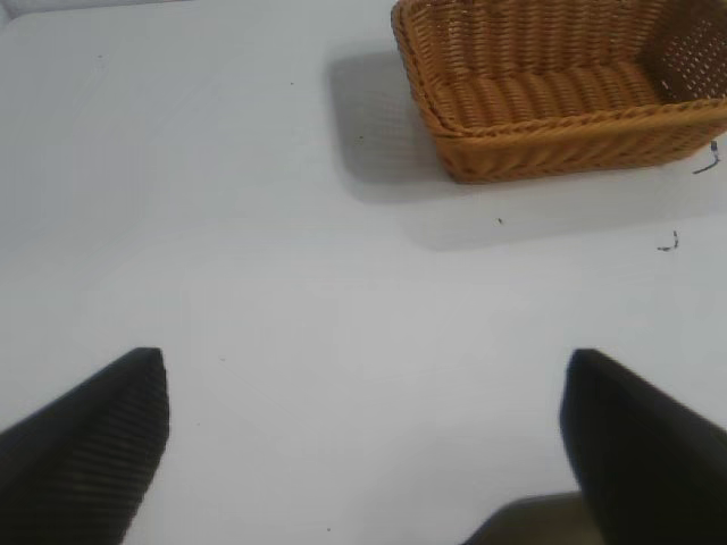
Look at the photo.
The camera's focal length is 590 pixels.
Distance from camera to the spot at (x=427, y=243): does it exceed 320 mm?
Yes
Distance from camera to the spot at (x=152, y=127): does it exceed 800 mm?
No
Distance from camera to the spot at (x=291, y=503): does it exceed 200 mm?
Yes
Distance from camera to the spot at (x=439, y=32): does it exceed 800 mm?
No
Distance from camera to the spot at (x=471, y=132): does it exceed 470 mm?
No
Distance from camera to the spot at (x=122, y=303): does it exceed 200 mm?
Yes
